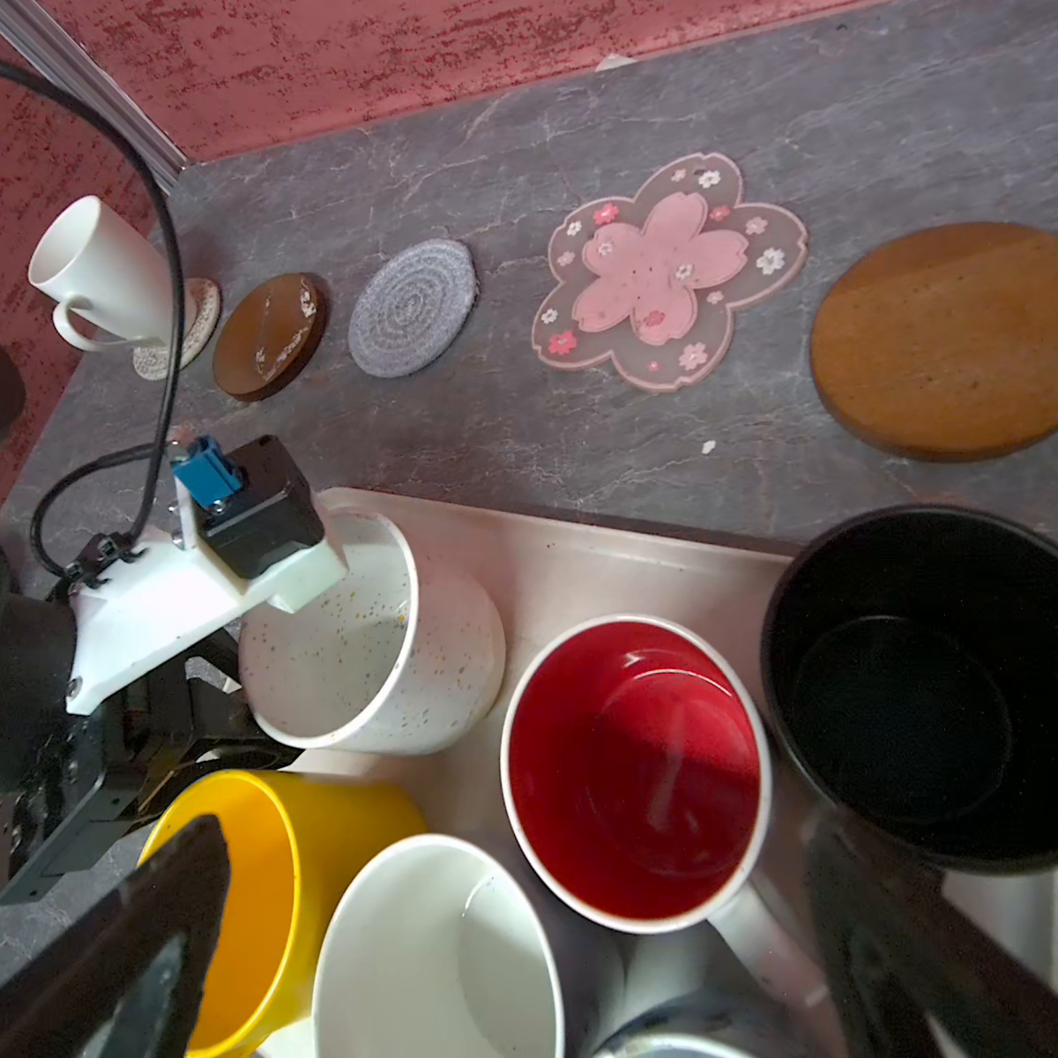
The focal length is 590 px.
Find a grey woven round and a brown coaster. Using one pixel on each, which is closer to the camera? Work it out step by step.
Grey woven round: at (421, 292), depth ≈ 42.3 cm
Brown coaster: at (968, 332), depth ≈ 25.3 cm
Compare the depths: 25.3 < 42.3
Closer: brown coaster
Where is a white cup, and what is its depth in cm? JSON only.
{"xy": [103, 277], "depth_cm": 46.6}
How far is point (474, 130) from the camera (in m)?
0.48
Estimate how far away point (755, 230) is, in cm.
32.8
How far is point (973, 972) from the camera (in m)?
0.06
